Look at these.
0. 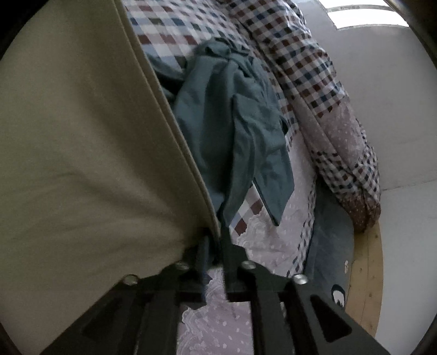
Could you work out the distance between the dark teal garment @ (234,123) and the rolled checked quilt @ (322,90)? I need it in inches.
20.4
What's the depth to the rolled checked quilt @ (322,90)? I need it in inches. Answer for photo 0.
16.5
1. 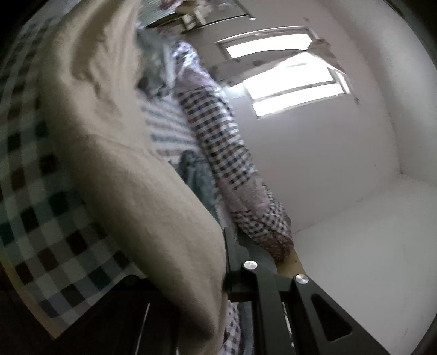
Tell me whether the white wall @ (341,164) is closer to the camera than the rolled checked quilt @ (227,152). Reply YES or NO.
NO.
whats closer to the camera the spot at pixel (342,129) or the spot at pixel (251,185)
spot at pixel (251,185)
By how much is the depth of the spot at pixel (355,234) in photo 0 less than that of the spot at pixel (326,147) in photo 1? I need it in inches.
26.4
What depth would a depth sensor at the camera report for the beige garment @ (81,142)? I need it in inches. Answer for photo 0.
3.1
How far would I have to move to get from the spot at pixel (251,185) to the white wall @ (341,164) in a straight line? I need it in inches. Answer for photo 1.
44.7
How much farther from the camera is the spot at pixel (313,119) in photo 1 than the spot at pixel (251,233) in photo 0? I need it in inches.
41.4
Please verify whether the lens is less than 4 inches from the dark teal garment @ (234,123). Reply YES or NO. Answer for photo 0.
NO.
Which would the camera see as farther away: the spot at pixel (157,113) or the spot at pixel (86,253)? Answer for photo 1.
spot at pixel (157,113)
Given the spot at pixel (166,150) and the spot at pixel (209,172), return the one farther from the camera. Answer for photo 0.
spot at pixel (209,172)
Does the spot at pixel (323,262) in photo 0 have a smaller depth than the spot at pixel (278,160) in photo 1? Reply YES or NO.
YES.
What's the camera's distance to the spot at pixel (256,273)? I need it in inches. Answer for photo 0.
2.8
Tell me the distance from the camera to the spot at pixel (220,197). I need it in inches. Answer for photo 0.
6.4
